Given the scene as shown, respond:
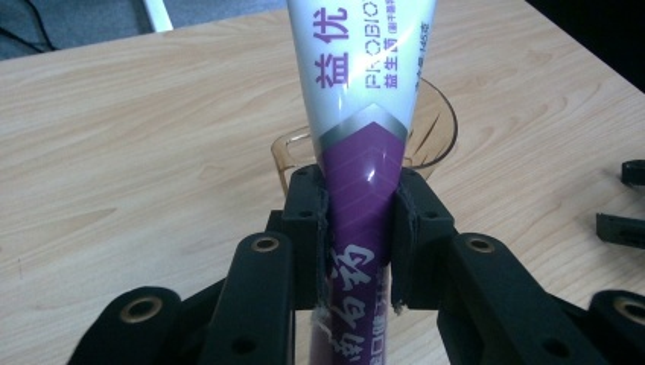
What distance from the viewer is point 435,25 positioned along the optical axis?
411 millimetres

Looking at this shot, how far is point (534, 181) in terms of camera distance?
0.302 metres

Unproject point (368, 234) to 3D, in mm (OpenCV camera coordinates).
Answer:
(13, 14, 87)

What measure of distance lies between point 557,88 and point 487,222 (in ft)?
0.718

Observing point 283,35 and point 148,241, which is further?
point 283,35

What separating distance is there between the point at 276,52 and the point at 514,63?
0.927 ft

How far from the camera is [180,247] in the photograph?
23.4 centimetres

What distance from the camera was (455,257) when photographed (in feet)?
0.228

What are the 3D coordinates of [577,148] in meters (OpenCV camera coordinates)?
(0.260, -0.034, 0.331)

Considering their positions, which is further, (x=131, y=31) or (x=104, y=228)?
(x=131, y=31)

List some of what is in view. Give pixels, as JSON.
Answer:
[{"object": "clear amber plastic cup", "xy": [434, 126]}]

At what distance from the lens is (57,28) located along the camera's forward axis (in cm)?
117.5

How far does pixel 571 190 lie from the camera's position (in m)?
0.302

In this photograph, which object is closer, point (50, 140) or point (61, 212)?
point (61, 212)

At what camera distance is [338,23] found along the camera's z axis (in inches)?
2.96

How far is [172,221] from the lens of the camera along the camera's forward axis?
0.244 metres

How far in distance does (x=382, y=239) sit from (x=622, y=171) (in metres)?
0.344

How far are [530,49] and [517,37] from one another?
2.4 centimetres
